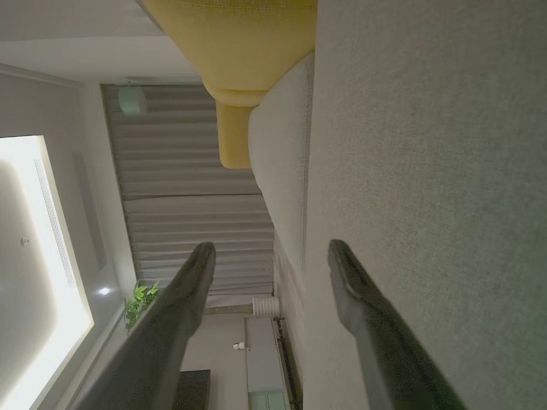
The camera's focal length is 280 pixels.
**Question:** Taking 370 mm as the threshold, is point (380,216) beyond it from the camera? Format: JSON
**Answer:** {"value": false}

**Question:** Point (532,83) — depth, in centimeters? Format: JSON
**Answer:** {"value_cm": 10.4}

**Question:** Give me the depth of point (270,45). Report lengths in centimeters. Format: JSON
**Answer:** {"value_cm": 63.6}

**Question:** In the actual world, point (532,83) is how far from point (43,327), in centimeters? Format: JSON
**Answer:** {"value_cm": 347.1}

